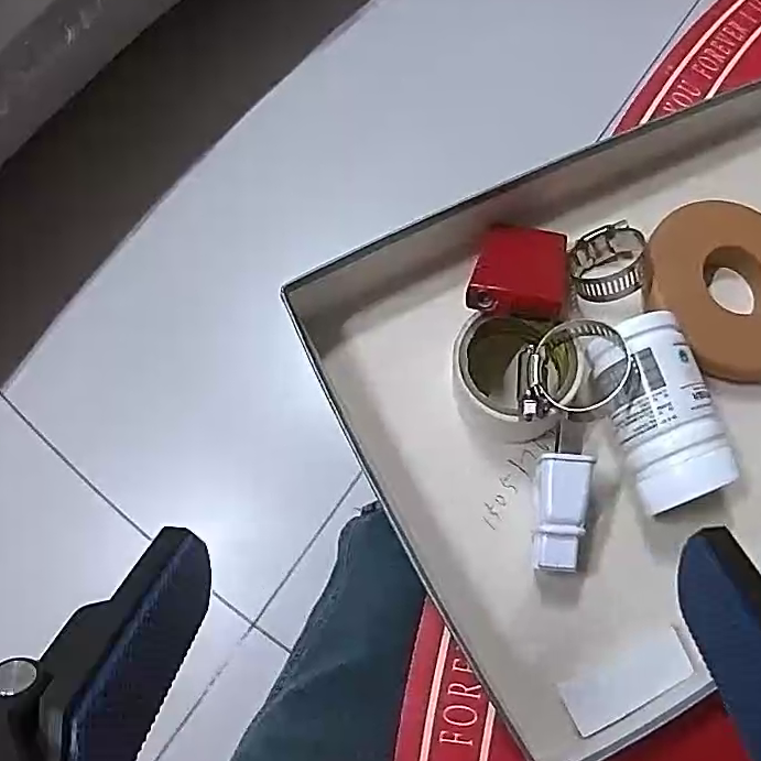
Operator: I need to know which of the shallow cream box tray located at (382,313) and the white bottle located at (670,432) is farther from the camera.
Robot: the shallow cream box tray
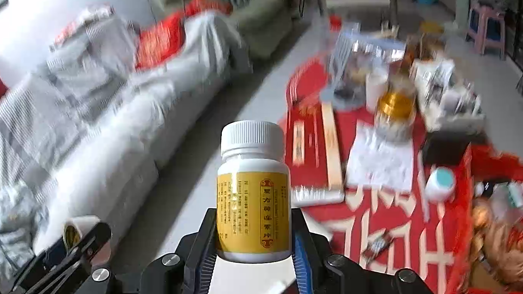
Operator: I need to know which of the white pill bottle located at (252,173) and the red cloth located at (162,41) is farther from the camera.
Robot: the red cloth
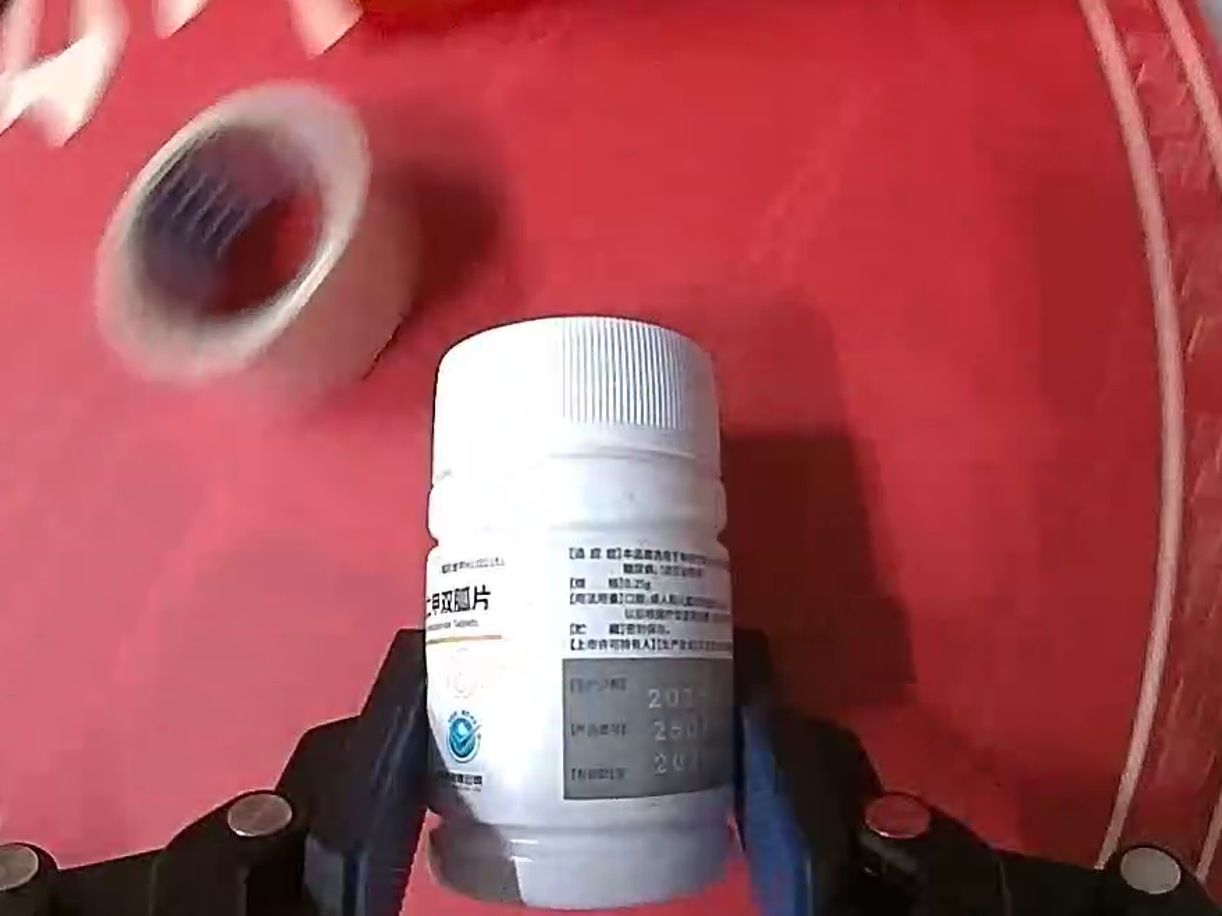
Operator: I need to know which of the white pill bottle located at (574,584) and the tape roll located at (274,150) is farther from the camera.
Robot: the tape roll
